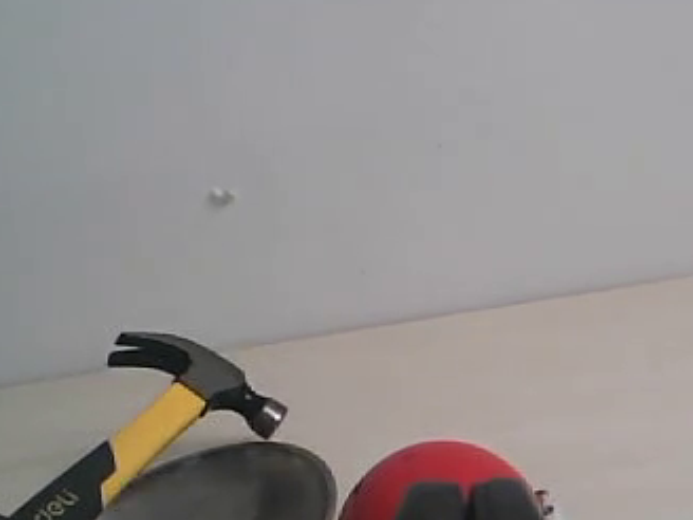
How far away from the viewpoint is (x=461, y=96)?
0.647m

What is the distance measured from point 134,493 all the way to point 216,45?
286 mm

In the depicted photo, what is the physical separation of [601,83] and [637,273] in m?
0.134

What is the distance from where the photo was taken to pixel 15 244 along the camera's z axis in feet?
2.775

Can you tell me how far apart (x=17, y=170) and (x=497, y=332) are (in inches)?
14.94

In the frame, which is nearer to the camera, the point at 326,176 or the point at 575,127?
the point at 575,127

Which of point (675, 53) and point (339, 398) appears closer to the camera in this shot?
point (675, 53)

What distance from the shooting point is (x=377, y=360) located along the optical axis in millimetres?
713

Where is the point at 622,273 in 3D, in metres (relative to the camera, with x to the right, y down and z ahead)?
(0.181, 0.009, 0.672)

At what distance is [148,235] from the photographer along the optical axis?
2.610 ft

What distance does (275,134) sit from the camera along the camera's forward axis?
0.710 metres

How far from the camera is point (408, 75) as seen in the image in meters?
0.653

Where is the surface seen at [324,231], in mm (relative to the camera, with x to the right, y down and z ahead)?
(-15, -20, 737)

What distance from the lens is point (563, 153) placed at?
2.108ft

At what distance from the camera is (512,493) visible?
11.2 cm

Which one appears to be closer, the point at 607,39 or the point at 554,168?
the point at 607,39

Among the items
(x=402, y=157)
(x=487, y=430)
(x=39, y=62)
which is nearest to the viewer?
(x=487, y=430)

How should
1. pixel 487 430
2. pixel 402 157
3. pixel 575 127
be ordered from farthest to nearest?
pixel 402 157, pixel 575 127, pixel 487 430

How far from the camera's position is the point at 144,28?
70.4 cm

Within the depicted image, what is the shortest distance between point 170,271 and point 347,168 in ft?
0.601

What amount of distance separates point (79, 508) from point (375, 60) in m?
0.334

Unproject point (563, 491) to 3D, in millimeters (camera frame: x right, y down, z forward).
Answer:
(106, 114, 505)

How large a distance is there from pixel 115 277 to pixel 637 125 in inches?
16.62
